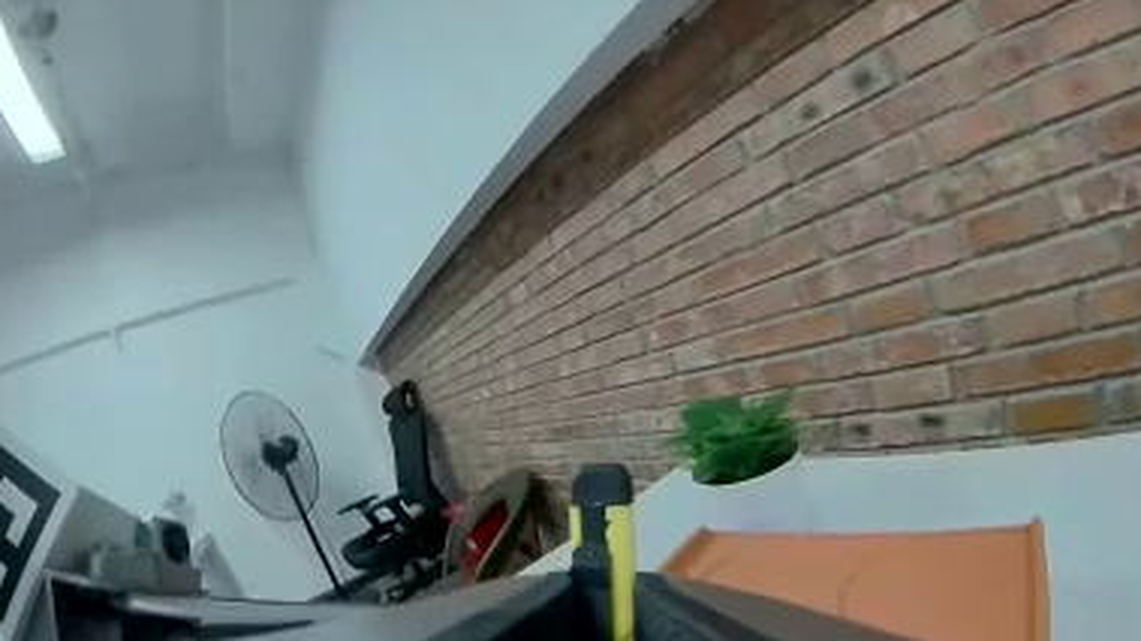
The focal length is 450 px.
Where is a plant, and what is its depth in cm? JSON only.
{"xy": [733, 437], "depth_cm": 38.4}
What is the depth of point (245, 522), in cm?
232.9
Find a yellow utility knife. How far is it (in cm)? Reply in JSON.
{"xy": [600, 498], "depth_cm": 12.2}
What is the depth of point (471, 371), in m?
1.718
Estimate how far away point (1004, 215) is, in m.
0.426
